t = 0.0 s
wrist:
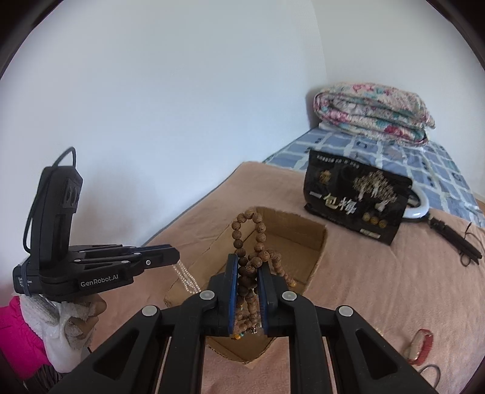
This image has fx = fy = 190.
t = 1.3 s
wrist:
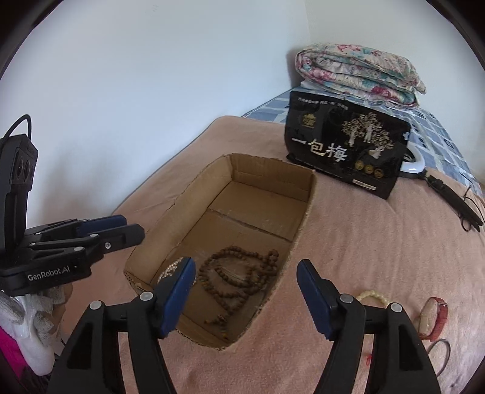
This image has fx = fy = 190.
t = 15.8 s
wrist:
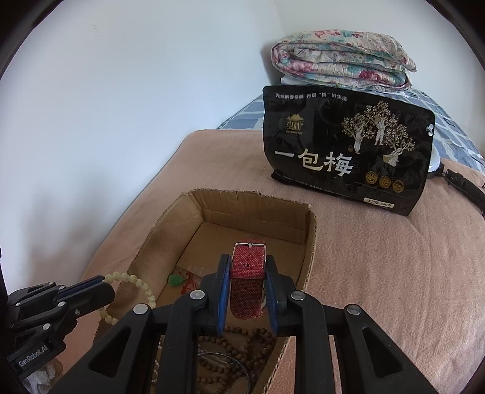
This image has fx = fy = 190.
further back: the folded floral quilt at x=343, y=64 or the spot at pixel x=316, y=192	the folded floral quilt at x=343, y=64
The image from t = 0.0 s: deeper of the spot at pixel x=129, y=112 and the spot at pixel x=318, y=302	the spot at pixel x=129, y=112
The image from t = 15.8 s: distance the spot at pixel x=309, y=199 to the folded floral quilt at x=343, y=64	84.6 cm
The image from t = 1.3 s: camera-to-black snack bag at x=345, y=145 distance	28.5 cm
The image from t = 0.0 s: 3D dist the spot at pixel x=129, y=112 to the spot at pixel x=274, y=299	44.9 cm
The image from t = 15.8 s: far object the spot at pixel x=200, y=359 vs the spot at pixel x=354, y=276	the spot at pixel x=354, y=276
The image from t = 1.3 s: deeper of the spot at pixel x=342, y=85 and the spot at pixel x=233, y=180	the spot at pixel x=342, y=85
